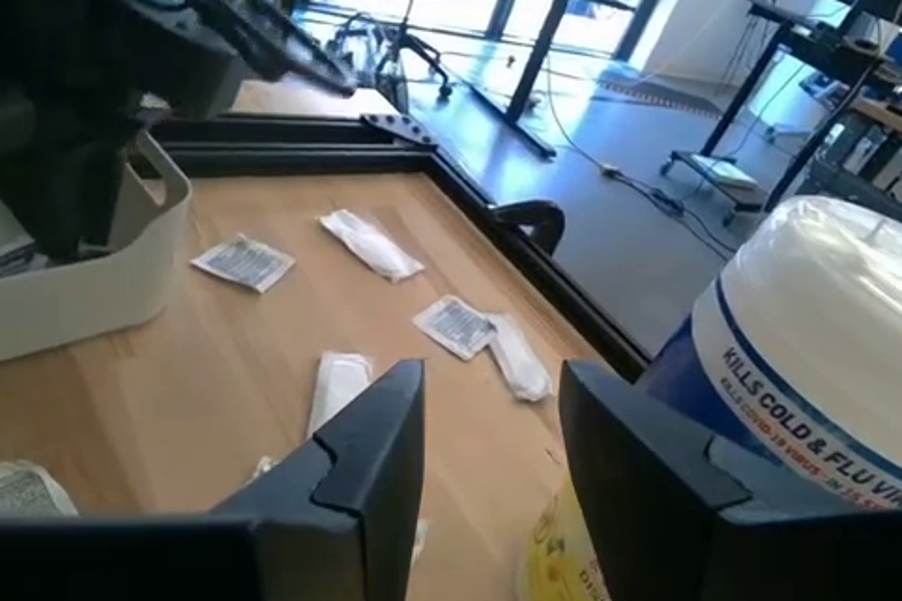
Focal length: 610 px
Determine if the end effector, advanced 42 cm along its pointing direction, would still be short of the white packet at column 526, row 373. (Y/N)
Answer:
N.
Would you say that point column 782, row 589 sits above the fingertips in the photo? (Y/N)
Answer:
N.
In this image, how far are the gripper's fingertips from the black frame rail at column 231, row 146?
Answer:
~44.4 cm.
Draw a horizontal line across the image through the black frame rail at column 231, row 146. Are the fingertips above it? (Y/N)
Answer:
N.
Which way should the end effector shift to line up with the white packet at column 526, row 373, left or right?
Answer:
Right.
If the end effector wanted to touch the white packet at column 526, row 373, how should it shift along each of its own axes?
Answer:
Right: 4.6 cm, down: 15.3 cm, forward: 27.0 cm.
